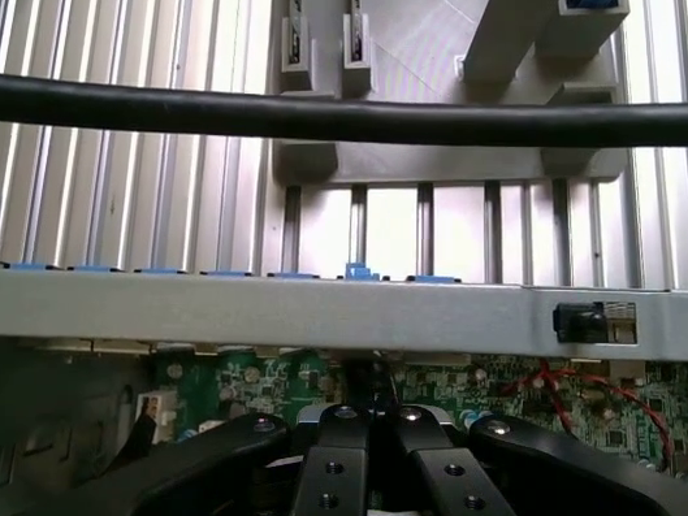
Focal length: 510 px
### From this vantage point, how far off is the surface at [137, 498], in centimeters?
8.0cm

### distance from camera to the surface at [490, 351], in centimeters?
12.4cm

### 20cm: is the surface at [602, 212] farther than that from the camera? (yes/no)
Yes

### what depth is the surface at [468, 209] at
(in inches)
12.1in

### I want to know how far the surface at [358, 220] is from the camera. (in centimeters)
30.6cm

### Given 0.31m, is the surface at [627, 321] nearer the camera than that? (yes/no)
Yes

